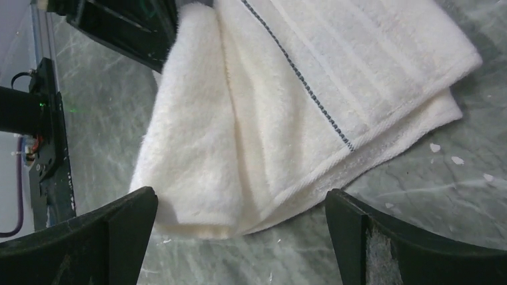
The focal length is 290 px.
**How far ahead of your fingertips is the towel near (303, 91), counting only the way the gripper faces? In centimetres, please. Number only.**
5.5

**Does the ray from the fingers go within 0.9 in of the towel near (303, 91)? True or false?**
False

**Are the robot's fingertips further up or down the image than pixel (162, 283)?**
Up

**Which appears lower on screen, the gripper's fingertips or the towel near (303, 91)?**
The gripper's fingertips

